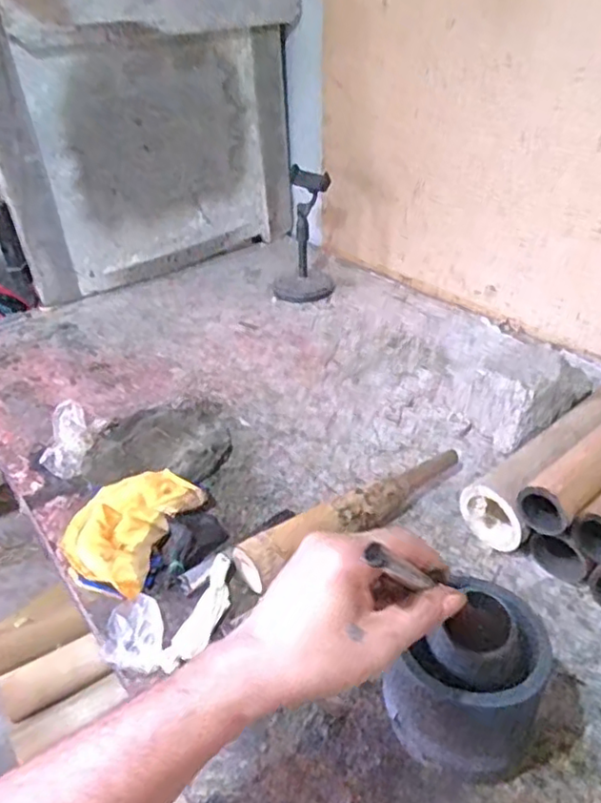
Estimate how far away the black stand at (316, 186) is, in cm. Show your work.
Edges: (320, 174), (301, 303)
Physical size ≈ 22.5 cm
Size in the image = √((320 − 301)² + (303 − 174)²) = 130 px
Focal length ≈ 620 px
Depth = focal length × physical size ÷ size in the image = 620 × 22.5 ÷ 130 = 107.3 cm
